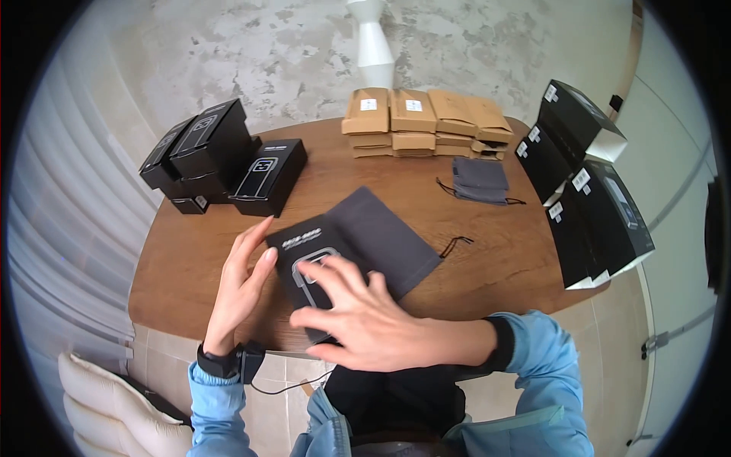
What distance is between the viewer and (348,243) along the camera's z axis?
0.328 metres

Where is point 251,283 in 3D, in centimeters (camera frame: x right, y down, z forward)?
(-13.0, 5.5, 23.6)

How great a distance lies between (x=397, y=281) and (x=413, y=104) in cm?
35.7

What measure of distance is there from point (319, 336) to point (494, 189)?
42.5cm

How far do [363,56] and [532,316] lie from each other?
1.194m

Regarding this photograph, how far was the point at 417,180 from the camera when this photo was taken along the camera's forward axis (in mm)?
458

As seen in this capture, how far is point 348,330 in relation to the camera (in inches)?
7.76

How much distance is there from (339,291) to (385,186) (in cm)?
28.6

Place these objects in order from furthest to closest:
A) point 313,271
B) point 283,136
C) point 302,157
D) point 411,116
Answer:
1. point 283,136
2. point 302,157
3. point 411,116
4. point 313,271

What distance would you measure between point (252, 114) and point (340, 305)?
1.647 metres

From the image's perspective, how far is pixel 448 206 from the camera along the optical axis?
0.416 m

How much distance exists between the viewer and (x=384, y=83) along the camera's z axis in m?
0.977

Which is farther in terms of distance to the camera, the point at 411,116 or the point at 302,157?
the point at 302,157

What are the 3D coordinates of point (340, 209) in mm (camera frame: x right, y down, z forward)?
(-48, -46, 426)

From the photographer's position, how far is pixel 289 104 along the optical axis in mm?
1332

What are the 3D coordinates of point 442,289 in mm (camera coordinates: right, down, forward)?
(116, 84, 338)

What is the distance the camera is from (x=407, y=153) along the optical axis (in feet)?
1.635

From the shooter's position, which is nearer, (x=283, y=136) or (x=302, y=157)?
(x=302, y=157)

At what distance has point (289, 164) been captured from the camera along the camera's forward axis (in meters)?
0.442

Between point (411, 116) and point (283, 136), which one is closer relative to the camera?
point (411, 116)

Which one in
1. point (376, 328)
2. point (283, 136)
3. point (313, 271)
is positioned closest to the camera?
point (376, 328)

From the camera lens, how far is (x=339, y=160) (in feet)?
1.682

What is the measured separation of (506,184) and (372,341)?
42.8 cm
